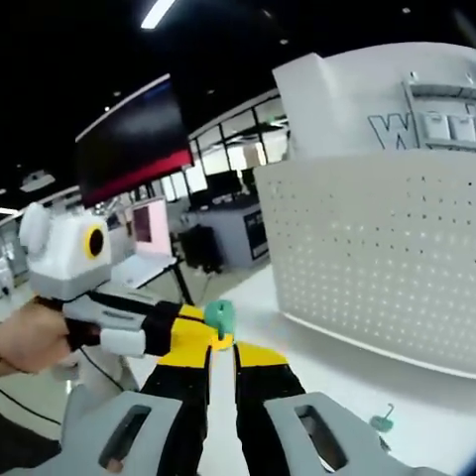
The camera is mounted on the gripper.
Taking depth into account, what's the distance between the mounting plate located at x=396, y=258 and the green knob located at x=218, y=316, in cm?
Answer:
28.1 centimetres
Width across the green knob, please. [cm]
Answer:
2.4 centimetres
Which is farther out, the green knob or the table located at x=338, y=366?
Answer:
the table
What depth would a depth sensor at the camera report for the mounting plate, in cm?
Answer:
23.7 centimetres
